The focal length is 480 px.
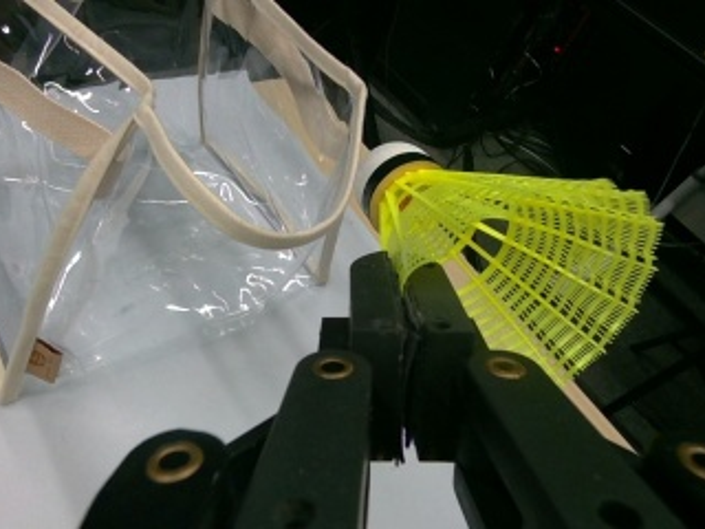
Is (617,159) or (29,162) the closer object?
(29,162)

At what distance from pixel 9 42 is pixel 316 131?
0.201 m

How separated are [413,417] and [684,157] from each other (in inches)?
66.31

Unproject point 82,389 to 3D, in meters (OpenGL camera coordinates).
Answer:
(-0.180, -0.083, -0.317)

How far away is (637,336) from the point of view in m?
1.384

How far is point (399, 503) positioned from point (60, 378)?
245 millimetres

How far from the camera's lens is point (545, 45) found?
1633 millimetres

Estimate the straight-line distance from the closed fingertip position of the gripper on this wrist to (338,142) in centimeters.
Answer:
19.6

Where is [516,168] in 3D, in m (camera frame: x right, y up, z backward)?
(0.580, 0.339, -1.692)

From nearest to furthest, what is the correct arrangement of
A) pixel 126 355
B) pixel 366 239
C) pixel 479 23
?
pixel 126 355
pixel 366 239
pixel 479 23

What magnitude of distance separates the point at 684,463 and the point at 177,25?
0.437 m

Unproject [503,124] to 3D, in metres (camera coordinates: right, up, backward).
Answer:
(0.561, 0.521, -1.777)

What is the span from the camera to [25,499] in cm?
27.4

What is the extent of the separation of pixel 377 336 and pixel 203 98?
0.427 m

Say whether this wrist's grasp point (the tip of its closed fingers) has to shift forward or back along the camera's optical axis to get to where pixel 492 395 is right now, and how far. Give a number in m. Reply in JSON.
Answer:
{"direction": "back", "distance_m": 0.046}

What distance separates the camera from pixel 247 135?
0.512 meters

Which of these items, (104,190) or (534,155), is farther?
(534,155)

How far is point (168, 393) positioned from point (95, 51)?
0.218 meters

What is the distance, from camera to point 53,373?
0.955 ft

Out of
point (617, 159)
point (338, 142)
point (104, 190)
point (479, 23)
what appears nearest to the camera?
point (104, 190)

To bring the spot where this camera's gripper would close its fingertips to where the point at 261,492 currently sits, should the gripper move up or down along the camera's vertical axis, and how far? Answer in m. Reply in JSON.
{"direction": "down", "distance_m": 0.017}

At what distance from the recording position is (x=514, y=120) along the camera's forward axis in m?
1.811

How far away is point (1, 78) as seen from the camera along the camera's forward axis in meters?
0.256

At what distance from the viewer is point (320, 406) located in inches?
2.48

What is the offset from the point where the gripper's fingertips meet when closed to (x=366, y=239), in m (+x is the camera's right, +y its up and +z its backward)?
(0.005, 0.031, -0.358)

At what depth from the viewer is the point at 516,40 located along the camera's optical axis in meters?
1.570

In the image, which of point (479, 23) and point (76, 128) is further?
point (479, 23)
